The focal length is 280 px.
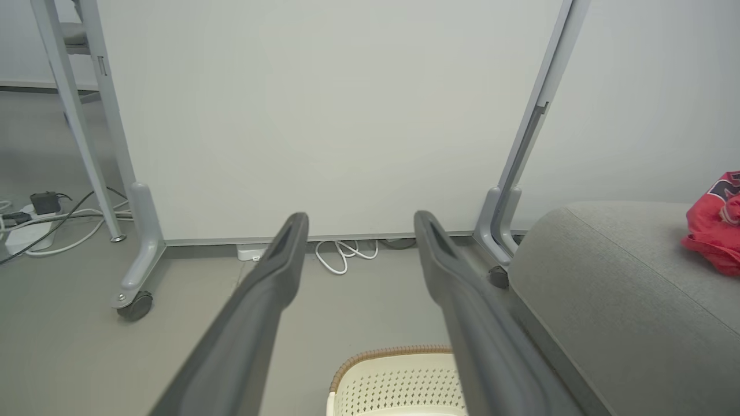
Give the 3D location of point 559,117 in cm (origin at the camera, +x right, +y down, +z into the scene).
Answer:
(53.7, -23.3, 78.9)

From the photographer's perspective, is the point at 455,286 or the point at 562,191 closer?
the point at 455,286

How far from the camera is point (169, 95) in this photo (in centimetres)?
57.1

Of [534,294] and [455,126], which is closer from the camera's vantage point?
[534,294]

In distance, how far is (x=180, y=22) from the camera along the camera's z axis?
20.32 inches

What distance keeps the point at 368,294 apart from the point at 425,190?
333 mm

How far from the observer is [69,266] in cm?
70.1

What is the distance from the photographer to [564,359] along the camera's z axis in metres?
0.522

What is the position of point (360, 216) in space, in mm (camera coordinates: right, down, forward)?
(-27, 49, 819)

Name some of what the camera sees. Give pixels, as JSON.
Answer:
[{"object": "power strip", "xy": [26, 234]}]

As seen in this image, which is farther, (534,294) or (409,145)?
(409,145)

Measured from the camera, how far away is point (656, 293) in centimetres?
39.1

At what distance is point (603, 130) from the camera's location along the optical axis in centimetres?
83.5

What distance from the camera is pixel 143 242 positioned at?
2.249 feet

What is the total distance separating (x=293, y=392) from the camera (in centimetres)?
51.8

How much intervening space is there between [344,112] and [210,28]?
1.007ft

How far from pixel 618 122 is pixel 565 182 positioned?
0.225m

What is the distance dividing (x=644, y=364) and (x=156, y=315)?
90.8cm
